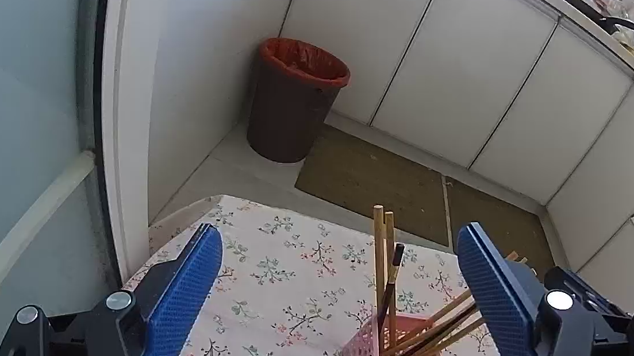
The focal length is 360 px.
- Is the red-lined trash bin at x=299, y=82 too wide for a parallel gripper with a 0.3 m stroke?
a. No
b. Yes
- a. No
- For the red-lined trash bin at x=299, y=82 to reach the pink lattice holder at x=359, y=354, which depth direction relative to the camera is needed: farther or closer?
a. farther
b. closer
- b. closer
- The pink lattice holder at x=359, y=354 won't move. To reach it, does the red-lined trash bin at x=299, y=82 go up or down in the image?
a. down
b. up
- a. down
